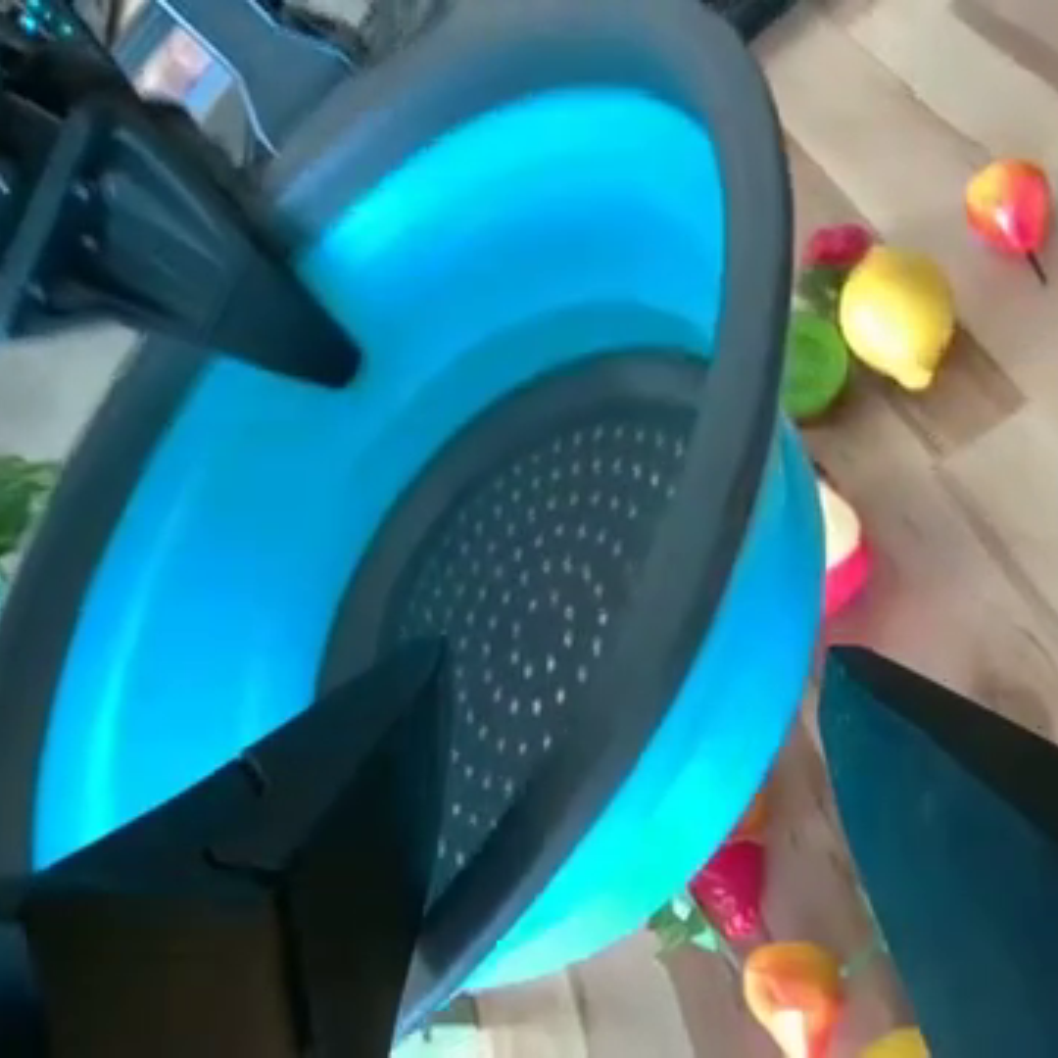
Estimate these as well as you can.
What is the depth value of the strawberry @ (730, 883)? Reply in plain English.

As far as I can tell, the strawberry @ (730, 883) is 32.6cm from the camera.

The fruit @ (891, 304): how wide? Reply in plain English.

The width of the fruit @ (891, 304) is 4.7cm.

